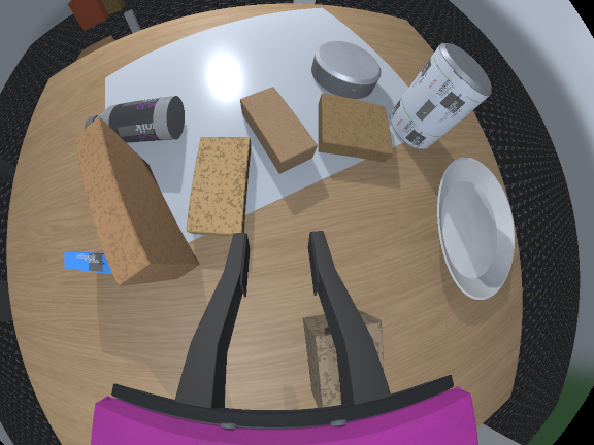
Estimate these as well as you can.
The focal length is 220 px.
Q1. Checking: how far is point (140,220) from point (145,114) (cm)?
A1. Approximately 12.1 cm.

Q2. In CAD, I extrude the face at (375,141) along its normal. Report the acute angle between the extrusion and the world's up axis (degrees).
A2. Approximately 0 degrees.

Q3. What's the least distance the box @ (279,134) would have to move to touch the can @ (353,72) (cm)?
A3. Approximately 6.3 cm.

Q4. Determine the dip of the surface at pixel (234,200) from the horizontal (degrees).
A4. Approximately 0 degrees.

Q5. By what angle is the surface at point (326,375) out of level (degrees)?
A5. Approximately 1 degree.

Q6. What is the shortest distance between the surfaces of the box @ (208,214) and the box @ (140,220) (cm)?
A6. Approximately 0.8 cm.

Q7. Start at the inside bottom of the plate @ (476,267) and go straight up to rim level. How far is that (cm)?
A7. Approximately 2.0 cm.

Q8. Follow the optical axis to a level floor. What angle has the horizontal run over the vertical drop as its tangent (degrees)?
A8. Approximately 13 degrees.

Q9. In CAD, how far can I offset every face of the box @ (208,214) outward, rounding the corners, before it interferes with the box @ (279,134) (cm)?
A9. Approximately 1.0 cm.

